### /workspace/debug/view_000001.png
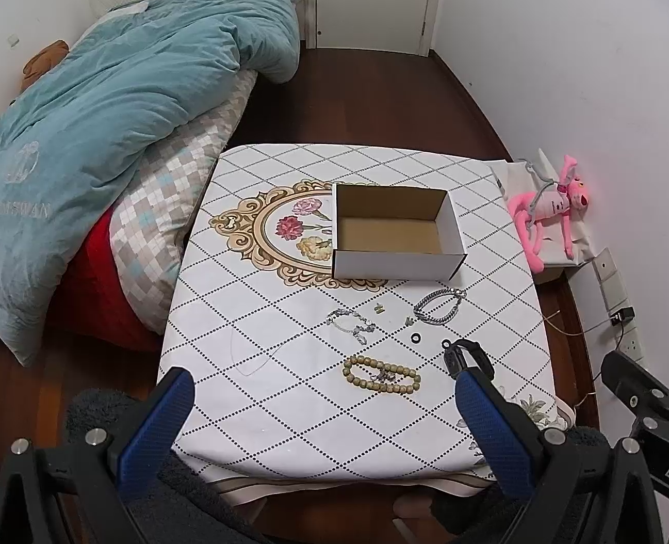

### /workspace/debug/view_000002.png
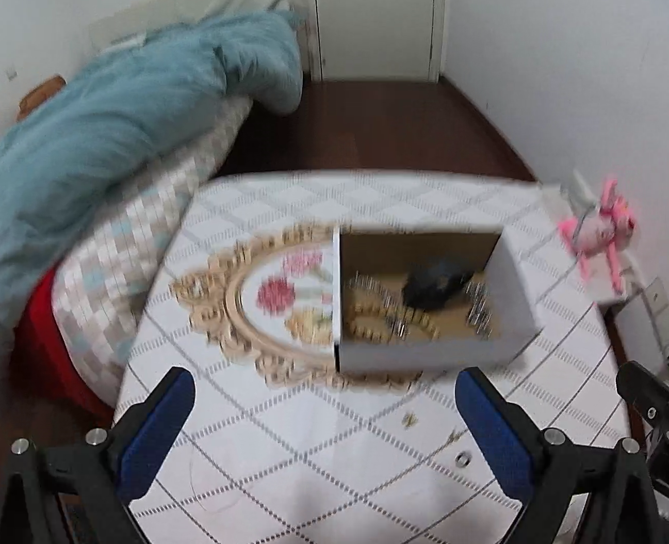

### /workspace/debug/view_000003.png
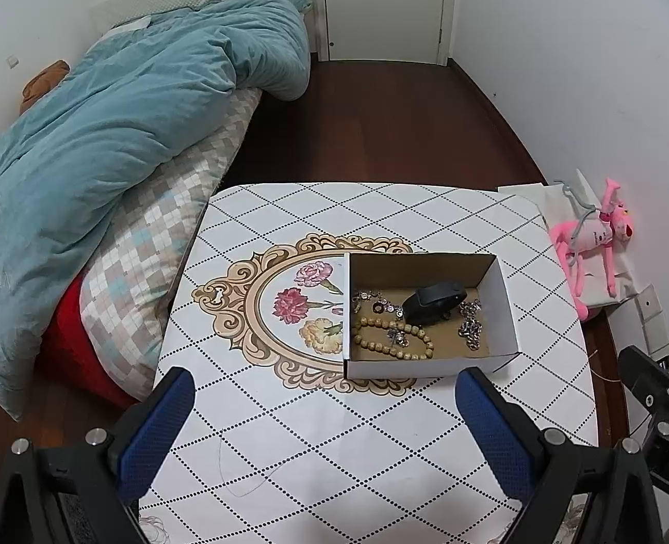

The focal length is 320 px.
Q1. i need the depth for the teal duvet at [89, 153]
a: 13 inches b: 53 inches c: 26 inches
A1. a

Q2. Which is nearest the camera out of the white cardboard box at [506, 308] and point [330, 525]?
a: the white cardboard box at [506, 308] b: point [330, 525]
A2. b

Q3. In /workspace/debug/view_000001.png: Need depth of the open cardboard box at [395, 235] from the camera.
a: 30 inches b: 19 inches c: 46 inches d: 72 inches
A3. b

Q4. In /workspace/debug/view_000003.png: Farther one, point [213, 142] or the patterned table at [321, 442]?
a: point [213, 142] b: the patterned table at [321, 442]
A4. a

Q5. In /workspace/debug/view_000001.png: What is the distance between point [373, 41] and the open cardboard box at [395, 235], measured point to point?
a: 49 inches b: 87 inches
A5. b

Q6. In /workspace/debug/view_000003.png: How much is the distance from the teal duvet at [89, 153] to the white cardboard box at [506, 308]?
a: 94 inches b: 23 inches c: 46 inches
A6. b

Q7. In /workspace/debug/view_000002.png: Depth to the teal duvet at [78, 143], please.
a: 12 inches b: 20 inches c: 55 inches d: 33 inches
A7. a

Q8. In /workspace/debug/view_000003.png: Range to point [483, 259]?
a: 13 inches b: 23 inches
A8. a

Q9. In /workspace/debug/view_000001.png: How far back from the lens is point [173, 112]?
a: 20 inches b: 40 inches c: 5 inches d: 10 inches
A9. a

